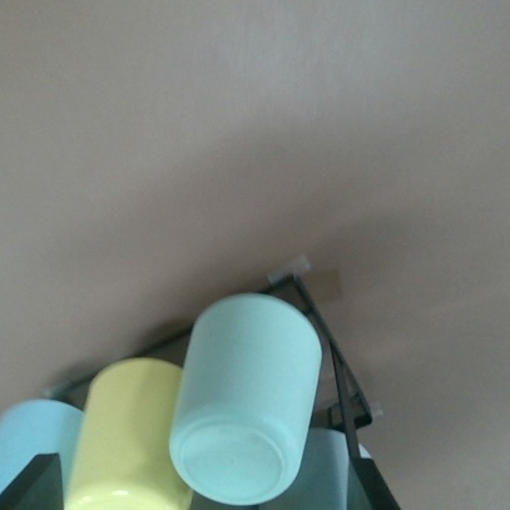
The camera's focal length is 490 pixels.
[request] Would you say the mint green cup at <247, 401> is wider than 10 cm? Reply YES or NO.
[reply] NO.
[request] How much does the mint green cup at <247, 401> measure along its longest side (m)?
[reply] Approx. 0.100 m.
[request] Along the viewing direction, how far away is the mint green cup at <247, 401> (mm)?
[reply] Approx. 205 mm.
